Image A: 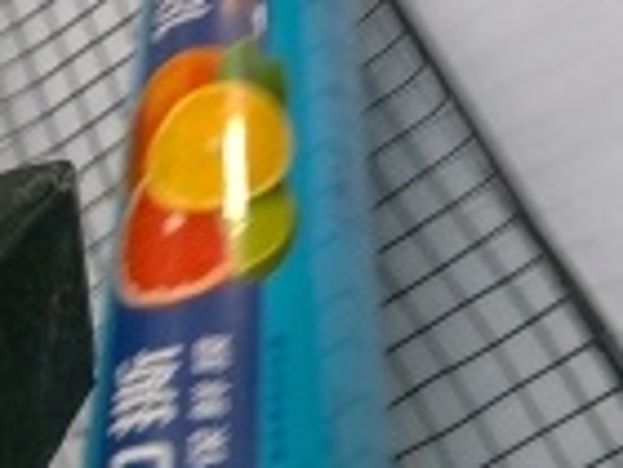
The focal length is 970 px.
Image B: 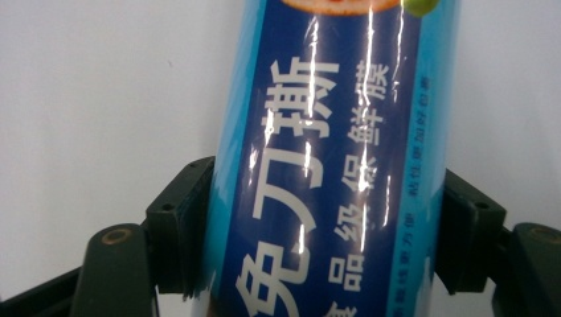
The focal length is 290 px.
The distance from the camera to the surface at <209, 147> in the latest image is 11.5cm.
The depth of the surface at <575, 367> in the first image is 24.6cm.
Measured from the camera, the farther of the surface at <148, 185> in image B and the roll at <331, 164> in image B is the surface at <148, 185> in image B.
